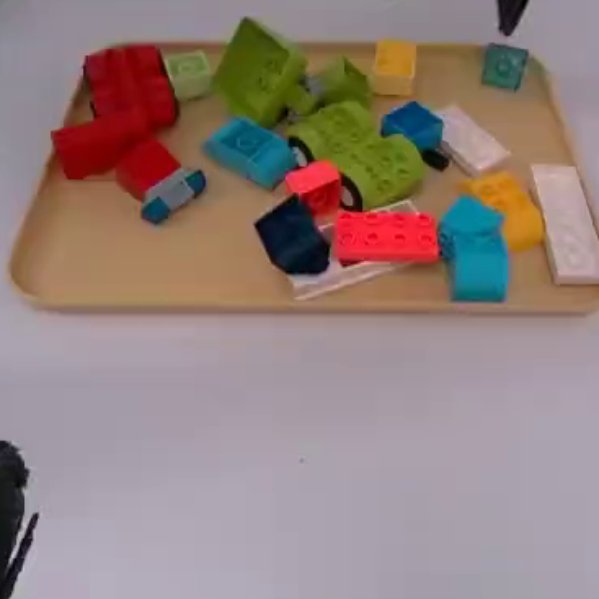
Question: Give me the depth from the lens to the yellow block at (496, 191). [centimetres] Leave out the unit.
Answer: 42.8

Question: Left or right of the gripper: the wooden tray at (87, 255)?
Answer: left

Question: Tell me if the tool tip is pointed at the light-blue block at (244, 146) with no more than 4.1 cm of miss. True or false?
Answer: false

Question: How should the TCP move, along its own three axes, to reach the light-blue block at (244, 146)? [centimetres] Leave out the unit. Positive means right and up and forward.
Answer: (-6.1, -6.6, 36.5)

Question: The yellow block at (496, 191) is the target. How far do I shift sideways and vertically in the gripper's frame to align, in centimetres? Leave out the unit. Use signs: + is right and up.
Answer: (11.1, -8.5)

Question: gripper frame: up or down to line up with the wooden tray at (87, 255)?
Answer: down

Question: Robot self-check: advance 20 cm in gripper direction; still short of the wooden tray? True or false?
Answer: true

